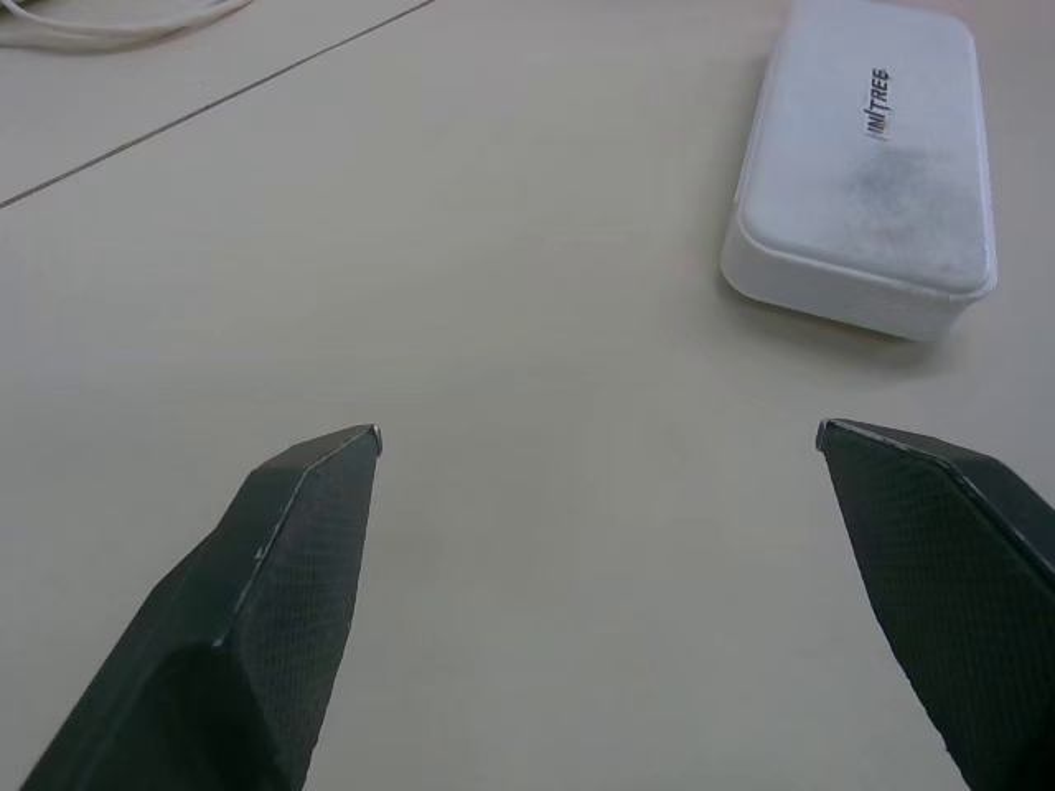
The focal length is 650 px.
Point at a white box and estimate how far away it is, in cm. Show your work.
Position in the image: (866, 162)
Opposite edges: (751, 134), (989, 192)
Size in pixels = √((989 − 751)² + (192 − 134)²) = 245 px
Real size ≈ 7.8 cm
Distance from the camera = focal length × real size ÷ size in pixels = 650 × 7.8 ÷ 245 = 20.7 cm
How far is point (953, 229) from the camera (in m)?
0.198
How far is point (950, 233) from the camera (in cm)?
19.8
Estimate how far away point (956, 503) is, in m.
0.069
